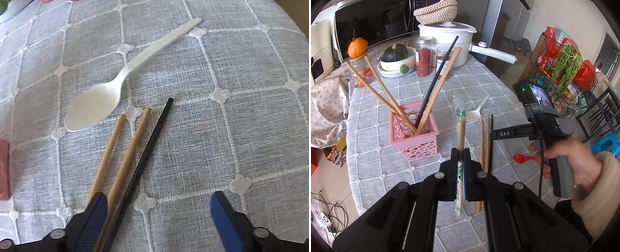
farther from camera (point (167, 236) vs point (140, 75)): Point (140, 75).
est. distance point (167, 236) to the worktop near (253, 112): 11.4 centimeters.
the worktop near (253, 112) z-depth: 13.8 centimeters.
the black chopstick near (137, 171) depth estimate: 13.8 centimeters.
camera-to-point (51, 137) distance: 16.4 centimeters.
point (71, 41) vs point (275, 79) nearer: Point (275, 79).
